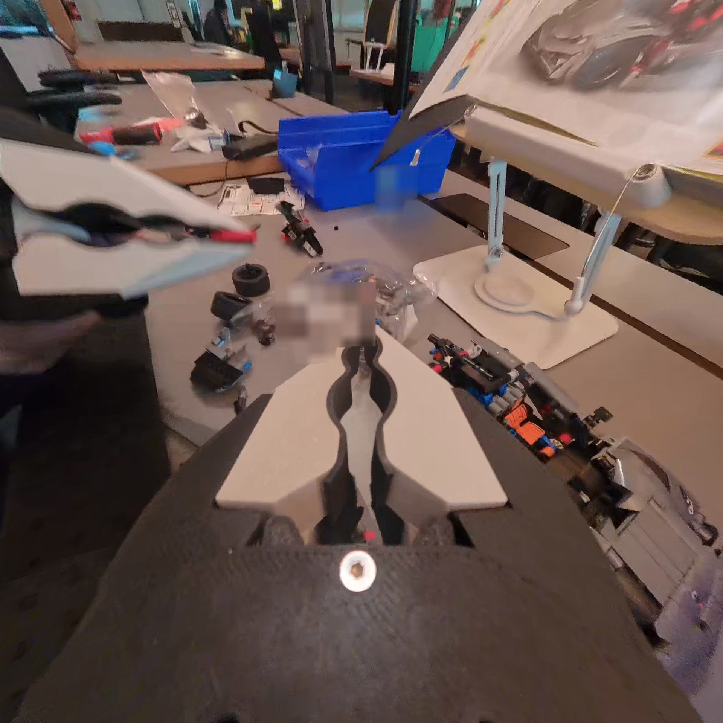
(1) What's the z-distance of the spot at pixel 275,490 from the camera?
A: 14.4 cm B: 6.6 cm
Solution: B: 6.6 cm
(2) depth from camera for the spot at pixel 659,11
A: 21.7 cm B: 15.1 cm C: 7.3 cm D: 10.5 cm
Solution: A: 21.7 cm
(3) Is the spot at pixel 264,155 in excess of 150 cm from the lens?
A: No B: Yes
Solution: A: No
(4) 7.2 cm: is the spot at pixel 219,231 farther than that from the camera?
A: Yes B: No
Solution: A: Yes
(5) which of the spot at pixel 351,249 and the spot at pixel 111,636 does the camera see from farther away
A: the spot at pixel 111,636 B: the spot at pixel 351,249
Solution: B: the spot at pixel 351,249
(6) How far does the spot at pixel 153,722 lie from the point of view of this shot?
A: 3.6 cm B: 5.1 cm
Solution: A: 3.6 cm
